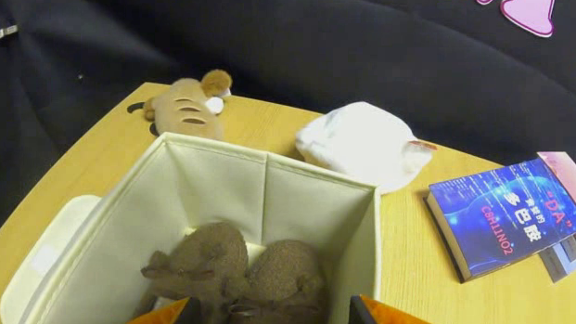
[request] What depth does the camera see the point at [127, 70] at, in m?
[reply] Maybe 0.609 m.
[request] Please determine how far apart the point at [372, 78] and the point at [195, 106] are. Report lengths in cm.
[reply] Just about 34.0 cm.
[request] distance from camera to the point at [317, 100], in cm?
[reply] Looks like 61.7 cm.
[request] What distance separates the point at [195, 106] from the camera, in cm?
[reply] About 44.5 cm.
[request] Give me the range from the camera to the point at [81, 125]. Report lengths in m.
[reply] Somewhere near 0.675 m.
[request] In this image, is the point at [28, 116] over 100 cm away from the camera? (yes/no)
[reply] No.
